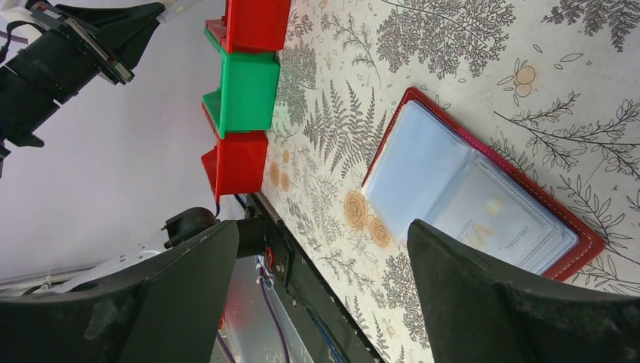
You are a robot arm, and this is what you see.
Prompt: Is less or more of the red cover @ (589, 246) found on the photo's left half than on its right half?
Response: less

Prompt: Because of the red cover @ (589, 246), which side of the frame is the risky lane, right or left?
Response: right

